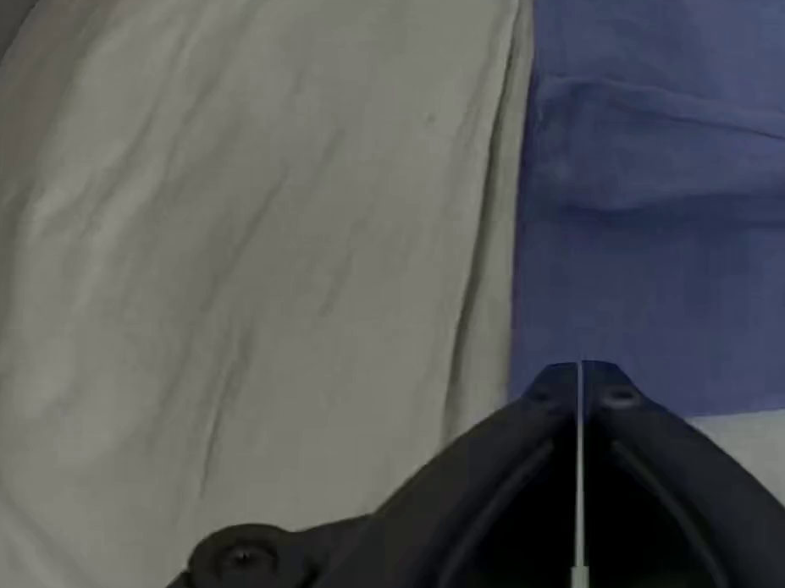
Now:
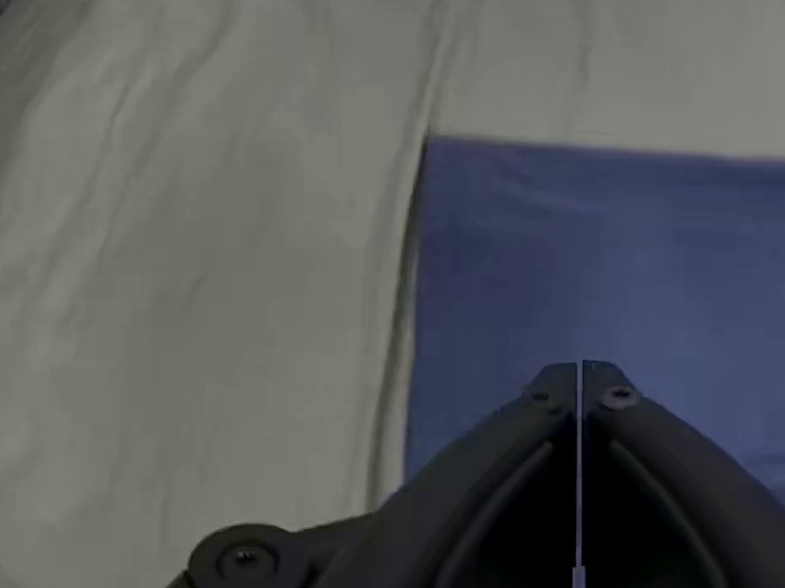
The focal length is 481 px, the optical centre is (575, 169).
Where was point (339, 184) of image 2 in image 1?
[417, 107]
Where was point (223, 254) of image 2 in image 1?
[292, 179]
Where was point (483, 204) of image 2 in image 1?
[569, 123]
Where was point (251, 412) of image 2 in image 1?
[318, 341]
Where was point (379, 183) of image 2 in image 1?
[460, 104]
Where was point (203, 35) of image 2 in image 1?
out of view
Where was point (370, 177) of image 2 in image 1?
[450, 99]
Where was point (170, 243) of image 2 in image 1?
[235, 172]
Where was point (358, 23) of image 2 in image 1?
out of view
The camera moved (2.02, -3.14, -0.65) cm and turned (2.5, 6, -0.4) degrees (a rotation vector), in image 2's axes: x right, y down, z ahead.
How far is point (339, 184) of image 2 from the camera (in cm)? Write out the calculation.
Match in image 1: (417, 107)
Lens distortion: too large to triangulate
Depth ≈ 24.4 cm
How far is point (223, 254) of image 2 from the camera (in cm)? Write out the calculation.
Match in image 1: (292, 179)
Lens distortion: too large to triangulate
Depth ≈ 20.9 cm
